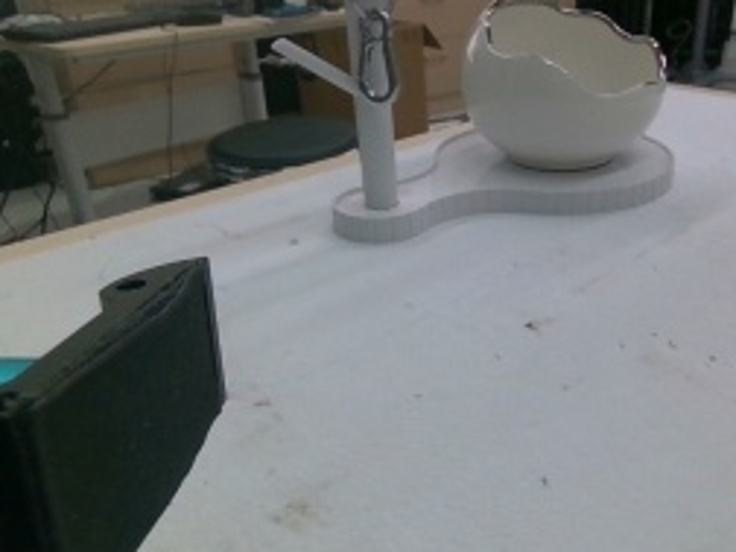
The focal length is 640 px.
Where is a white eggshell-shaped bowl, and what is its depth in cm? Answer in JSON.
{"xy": [565, 80], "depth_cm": 36.9}
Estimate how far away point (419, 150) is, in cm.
47.6
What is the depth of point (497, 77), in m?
0.386
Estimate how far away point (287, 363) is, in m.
0.254
